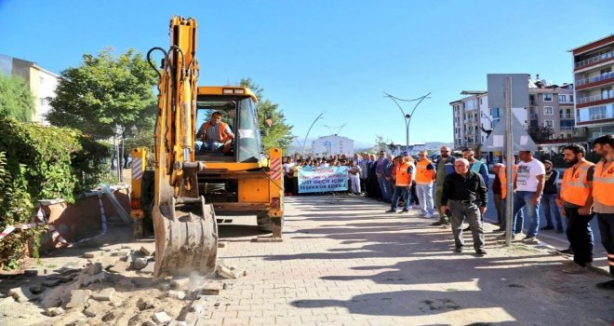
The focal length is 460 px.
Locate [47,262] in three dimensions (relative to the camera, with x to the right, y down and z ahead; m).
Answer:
(-3.99, 1.52, 7.09)

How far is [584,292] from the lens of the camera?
5.22 metres

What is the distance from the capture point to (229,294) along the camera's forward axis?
5.32m

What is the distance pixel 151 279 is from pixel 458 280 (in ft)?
12.7

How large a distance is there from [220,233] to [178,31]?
16.9 ft

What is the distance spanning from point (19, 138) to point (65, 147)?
1.41 m

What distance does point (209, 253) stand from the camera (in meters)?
5.29

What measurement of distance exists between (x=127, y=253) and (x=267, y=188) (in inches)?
109

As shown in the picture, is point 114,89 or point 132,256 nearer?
point 132,256

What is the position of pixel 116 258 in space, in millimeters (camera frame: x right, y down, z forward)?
(-2841, 1424, 6879)

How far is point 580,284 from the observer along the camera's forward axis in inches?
218

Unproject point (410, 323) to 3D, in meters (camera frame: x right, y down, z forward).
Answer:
(0.97, 1.50, 4.30)

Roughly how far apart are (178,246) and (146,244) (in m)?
3.81

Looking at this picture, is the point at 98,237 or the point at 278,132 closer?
the point at 98,237

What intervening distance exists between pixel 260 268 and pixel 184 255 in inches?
66.3

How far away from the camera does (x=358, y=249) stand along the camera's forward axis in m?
7.97

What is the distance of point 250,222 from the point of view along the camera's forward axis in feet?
38.6

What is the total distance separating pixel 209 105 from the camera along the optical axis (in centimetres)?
929

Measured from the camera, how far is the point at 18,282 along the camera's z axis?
5.85 metres

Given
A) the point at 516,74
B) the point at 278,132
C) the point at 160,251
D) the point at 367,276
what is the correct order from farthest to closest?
1. the point at 278,132
2. the point at 516,74
3. the point at 367,276
4. the point at 160,251

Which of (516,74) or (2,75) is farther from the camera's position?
(2,75)

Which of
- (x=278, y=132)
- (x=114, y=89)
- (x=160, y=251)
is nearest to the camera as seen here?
(x=160, y=251)

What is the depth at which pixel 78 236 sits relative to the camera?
9.12m
